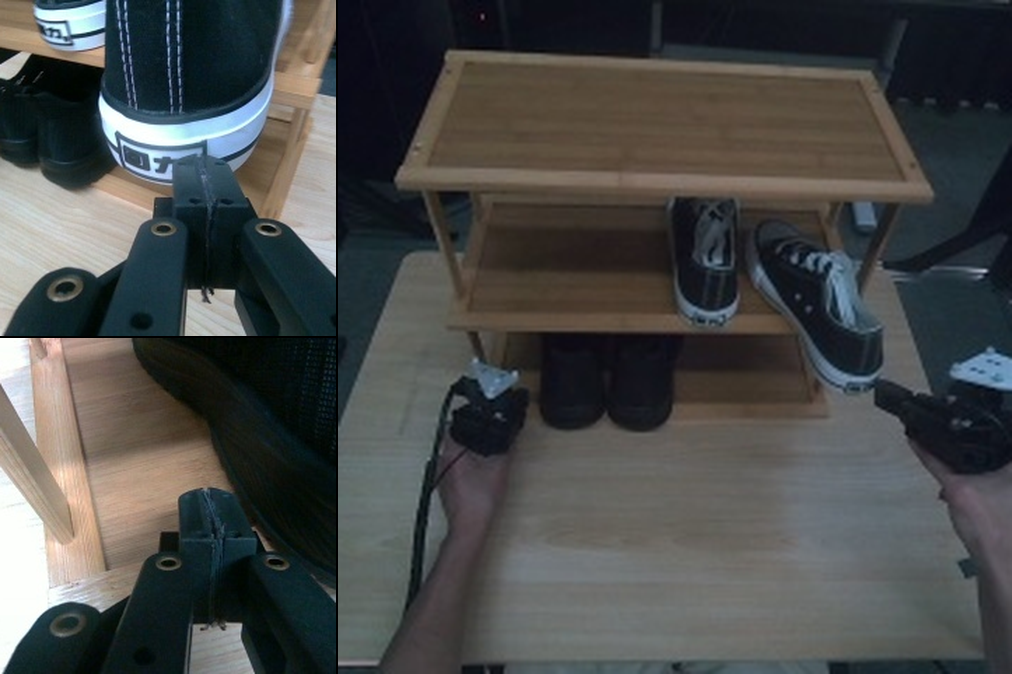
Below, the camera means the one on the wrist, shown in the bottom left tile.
- point [149, 498] depth: 0.130 m
- dist point [284, 469] to point [260, 597]: 0.043 m
- point [35, 498] to point [41, 433] straight line: 0.075 m
- the bottom shelf seen at [139, 464] camera distance: 0.142 m
- point [41, 433] rearward offset from point [260, 597]: 0.090 m
- point [284, 469] depth value: 0.089 m
